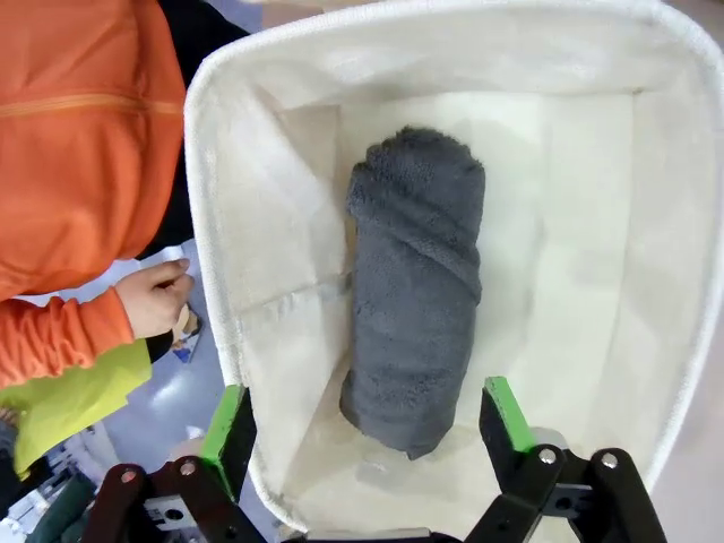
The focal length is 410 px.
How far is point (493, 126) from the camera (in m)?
0.233
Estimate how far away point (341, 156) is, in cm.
27.6
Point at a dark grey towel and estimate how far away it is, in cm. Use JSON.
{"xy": [413, 289], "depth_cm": 21.1}
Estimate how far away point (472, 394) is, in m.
0.298
